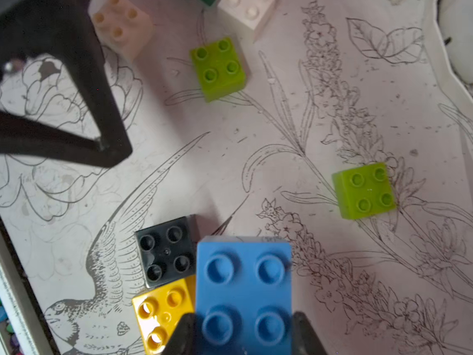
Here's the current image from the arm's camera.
**After rotating the frame by 180°, which direction from the yellow brick at (162, 306), right or left, would you look to find the lime brick at (364, 192)? Format: JSON**
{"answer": "left"}

**To reach the lime brick at (364, 192) starting at the yellow brick at (162, 306), which would be the wrong way to move in the image, right or left? Format: JSON**
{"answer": "left"}

**After turning the picture upside down, would the lime brick at (364, 192) end up nearer the top edge than the yellow brick at (162, 306)? Format: JSON**
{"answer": "no"}

**Viewing this photo on a small screen that starts at the top and scrolls down, which of the lime brick at (364, 192) or the yellow brick at (162, 306) comes into view first? Format: JSON**
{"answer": "the lime brick"}

